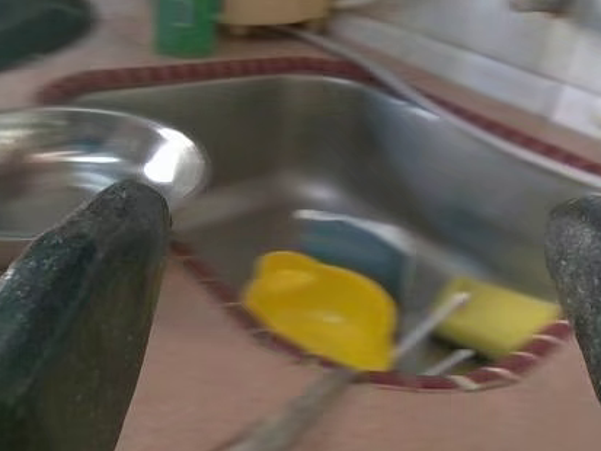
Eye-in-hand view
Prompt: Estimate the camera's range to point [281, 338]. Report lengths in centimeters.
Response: Approximately 23.7cm.

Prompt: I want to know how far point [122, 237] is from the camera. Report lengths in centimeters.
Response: Approximately 8.0cm.

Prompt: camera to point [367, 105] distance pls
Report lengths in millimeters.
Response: Approximately 592mm.

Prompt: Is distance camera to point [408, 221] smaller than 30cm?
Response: No.

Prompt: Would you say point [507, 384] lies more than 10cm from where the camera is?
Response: Yes.

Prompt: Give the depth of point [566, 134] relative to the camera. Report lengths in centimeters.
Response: Approximately 50.1cm.

